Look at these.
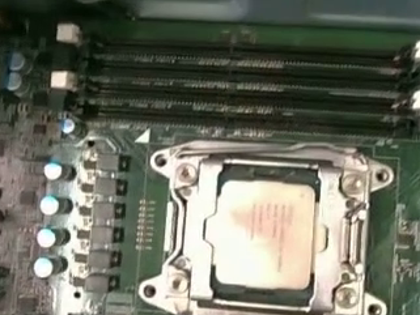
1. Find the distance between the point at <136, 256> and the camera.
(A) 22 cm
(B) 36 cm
A
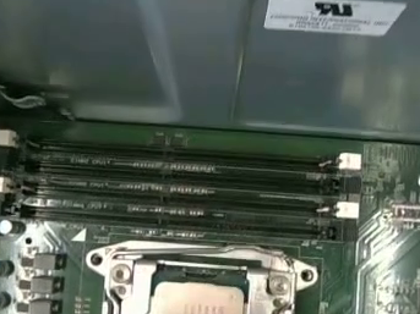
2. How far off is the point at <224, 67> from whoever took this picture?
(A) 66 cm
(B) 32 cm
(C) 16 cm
C
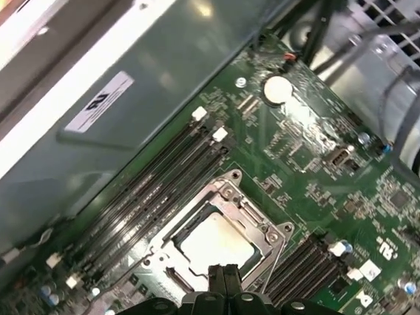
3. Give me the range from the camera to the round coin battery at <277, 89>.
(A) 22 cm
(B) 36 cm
A
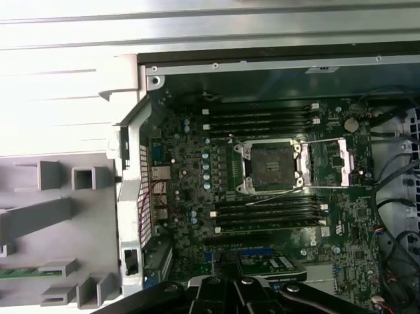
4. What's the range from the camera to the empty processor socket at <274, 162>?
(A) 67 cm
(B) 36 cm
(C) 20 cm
B
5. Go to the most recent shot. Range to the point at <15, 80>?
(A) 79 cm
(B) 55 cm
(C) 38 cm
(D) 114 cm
C
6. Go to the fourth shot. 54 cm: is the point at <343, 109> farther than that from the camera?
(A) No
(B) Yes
A
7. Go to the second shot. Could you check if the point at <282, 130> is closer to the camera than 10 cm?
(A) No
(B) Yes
A
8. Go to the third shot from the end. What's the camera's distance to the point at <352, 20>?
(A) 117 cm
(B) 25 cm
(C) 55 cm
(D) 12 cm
D
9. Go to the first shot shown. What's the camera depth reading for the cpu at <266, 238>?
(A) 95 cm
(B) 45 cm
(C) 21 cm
C
